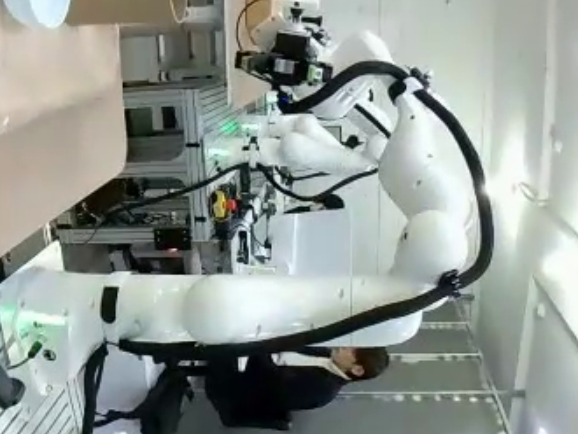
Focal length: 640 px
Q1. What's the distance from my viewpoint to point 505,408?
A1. The camera is 4.13m from point 505,408.

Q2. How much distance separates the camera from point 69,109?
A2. I'd estimate 0.86m.

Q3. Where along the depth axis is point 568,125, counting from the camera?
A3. About 3.48m.

